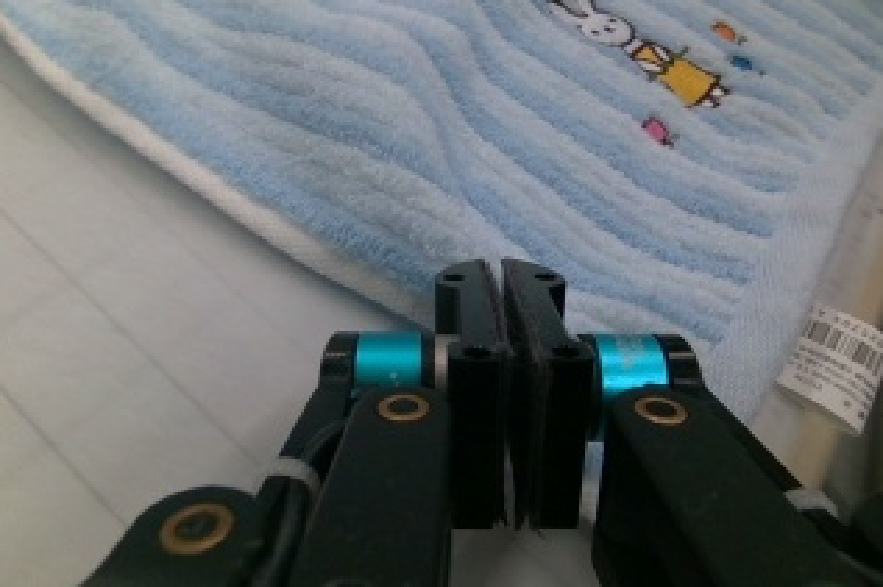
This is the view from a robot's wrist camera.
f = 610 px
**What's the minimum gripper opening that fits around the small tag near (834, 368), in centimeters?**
2.0 cm

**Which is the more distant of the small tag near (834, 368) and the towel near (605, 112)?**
the towel

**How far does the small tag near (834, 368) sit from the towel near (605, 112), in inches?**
3.3 in

